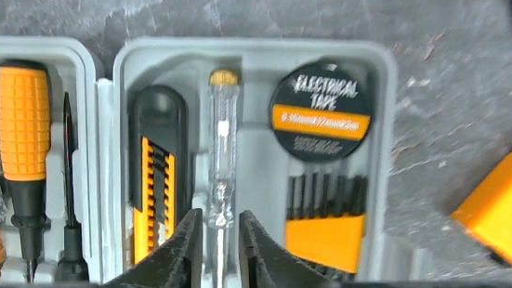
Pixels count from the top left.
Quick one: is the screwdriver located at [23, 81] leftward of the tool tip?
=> Yes.
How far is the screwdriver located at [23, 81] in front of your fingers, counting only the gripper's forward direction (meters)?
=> 0.058 meters.
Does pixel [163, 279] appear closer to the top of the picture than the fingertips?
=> No.
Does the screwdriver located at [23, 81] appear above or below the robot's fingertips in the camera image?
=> Above.
